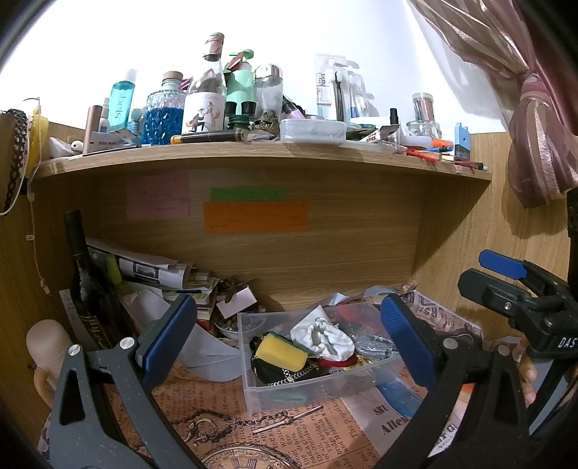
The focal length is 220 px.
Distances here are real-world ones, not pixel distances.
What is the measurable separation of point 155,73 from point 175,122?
11.69 inches

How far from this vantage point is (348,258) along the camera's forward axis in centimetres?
50.0

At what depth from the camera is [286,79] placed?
0.392 meters

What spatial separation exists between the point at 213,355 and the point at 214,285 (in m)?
0.131

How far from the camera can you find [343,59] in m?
0.337

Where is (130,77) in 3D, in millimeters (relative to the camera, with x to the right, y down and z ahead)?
(-270, -266, 233)

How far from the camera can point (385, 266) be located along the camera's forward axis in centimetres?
52.8

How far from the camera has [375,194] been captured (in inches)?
18.71

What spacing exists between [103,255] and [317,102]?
458 millimetres

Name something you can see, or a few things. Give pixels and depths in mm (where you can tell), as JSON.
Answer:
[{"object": "dark wine bottle", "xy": [85, 285]}, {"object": "yellow sponge", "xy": [281, 353], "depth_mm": 258}, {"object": "white drawstring pouch", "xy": [323, 336], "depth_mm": 313}, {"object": "clear plastic bin", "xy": [253, 391]}, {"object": "cluttered shelf", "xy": [253, 155], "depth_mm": 204}]

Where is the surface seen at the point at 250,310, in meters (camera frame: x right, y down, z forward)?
(-0.075, 0.155, 0.418)

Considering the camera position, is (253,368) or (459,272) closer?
(253,368)

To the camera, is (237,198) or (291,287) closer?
(237,198)

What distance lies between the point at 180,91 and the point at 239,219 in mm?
269

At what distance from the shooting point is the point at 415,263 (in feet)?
1.761

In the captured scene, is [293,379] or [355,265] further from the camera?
[355,265]

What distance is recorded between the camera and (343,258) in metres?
0.498

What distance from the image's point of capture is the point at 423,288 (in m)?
0.495
